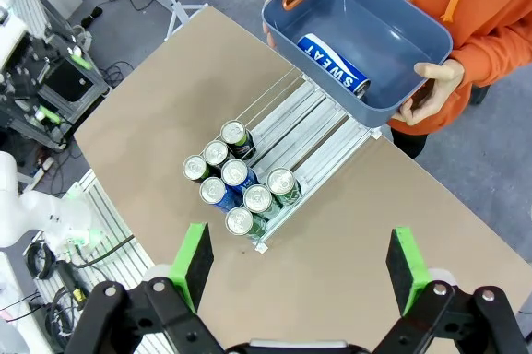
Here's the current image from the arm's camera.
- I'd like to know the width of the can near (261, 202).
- About 1.9 in.
